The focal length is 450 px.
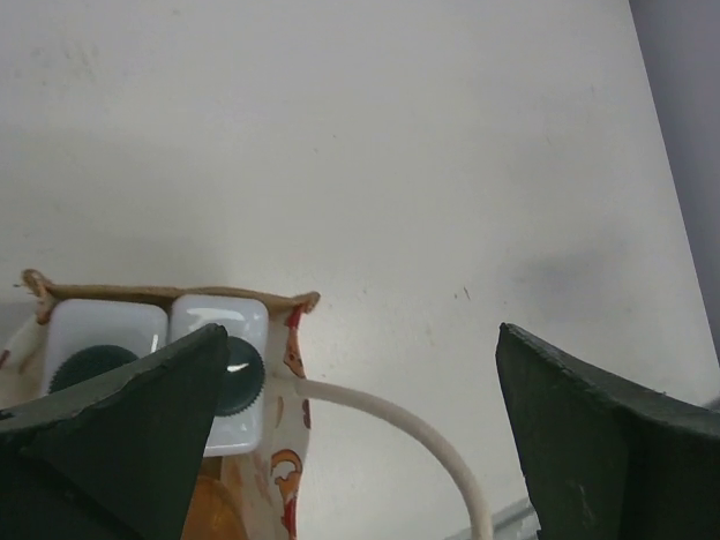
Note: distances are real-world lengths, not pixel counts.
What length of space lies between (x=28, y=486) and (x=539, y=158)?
62.4 cm

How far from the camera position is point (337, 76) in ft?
1.525

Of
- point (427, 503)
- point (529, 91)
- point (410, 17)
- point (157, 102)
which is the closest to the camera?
point (157, 102)

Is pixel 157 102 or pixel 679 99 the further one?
pixel 679 99

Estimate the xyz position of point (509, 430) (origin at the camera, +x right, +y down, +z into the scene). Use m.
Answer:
(0.165, 0.178, 0.494)

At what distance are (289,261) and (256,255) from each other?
0.097 feet

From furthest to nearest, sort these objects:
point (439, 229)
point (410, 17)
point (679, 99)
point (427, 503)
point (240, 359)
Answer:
point (679, 99) > point (410, 17) > point (439, 229) > point (427, 503) > point (240, 359)

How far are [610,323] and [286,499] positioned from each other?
20.68 inches

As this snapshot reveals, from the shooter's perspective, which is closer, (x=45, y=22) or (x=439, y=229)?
(x=45, y=22)

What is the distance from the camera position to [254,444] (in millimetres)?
218

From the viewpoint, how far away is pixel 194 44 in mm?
401

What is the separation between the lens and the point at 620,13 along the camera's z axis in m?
0.750

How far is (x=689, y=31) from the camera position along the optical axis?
2.368 feet

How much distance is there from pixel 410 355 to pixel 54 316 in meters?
0.324

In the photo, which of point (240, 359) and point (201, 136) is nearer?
point (240, 359)

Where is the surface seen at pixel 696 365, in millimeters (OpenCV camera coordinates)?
(518, 146, 684)

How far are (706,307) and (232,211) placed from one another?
772mm

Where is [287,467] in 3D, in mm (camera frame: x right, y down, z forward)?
(-40, 109, 248)

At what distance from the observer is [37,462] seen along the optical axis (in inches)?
2.49

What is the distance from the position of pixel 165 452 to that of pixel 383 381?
343mm

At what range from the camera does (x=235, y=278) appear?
38.4 centimetres

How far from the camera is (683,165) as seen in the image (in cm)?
74.3

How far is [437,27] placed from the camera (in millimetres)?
544
